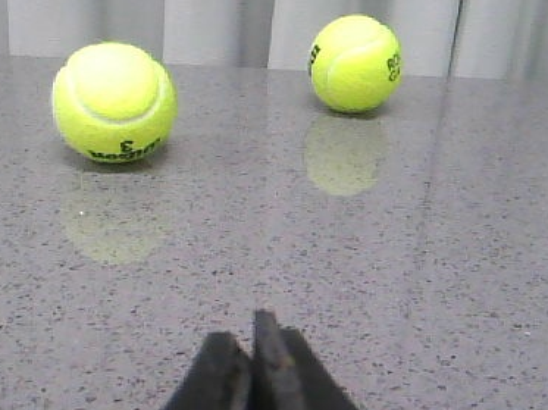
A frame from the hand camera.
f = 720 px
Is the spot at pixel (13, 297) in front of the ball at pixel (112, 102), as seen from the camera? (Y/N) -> Y.
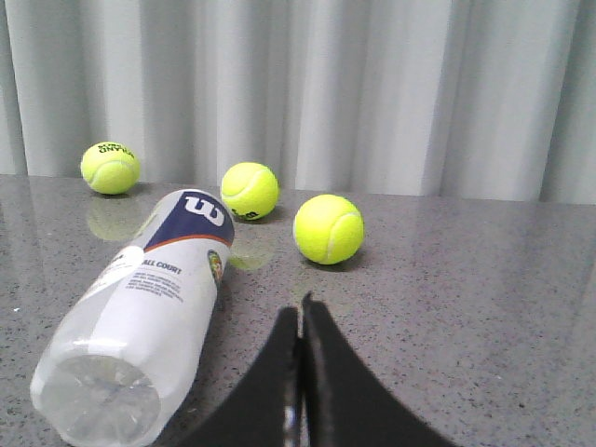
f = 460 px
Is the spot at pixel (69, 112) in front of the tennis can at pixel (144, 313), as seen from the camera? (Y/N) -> N.
